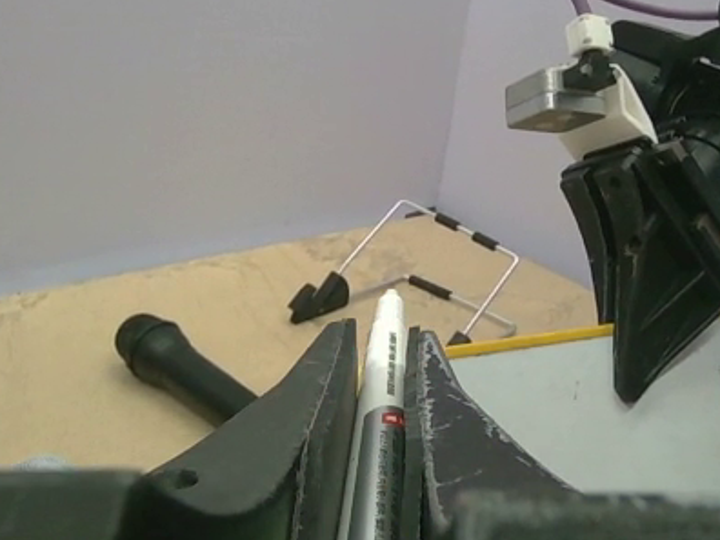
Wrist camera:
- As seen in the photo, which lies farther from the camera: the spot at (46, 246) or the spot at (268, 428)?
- When the spot at (46, 246) and the spot at (268, 428) are compared by camera distance, the farther is the spot at (46, 246).
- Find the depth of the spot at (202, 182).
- Seen from the camera, the spot at (202, 182) lies at a depth of 78.2cm.
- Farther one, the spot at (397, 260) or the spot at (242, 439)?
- Of the spot at (397, 260) and the spot at (242, 439), the more remote from the camera is the spot at (397, 260).
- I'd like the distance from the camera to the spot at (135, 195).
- The distance between the lens and the spot at (135, 195) is 73.7cm.
